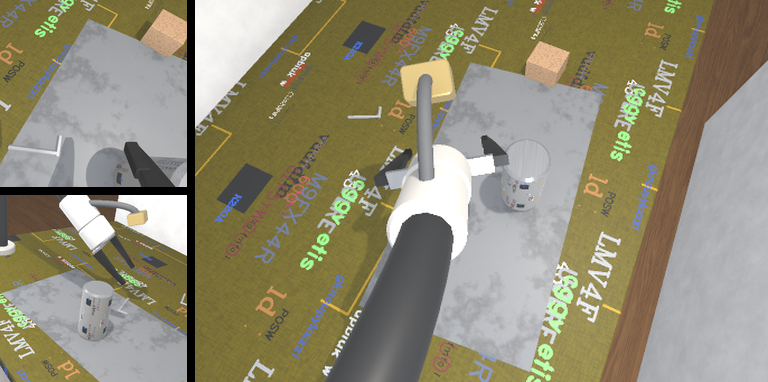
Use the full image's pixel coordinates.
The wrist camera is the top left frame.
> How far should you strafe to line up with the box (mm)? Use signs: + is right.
+177
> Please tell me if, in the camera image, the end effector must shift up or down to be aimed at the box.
up
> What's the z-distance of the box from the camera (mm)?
266
